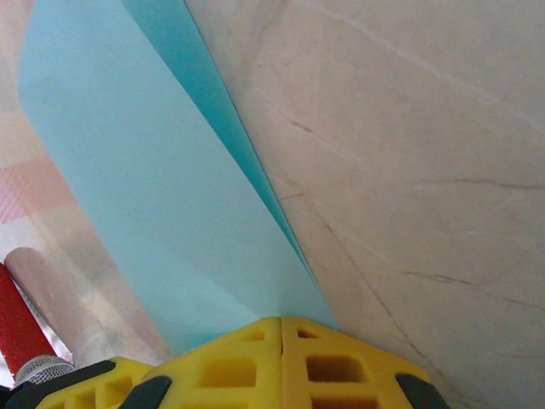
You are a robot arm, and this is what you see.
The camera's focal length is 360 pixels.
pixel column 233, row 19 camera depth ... 71 mm.
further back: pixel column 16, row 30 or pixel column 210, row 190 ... Pixel column 16, row 30.
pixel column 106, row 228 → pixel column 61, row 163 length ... 41 mm.
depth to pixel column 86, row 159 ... 142 mm.
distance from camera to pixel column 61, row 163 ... 167 mm.
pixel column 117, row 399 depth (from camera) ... 139 mm.
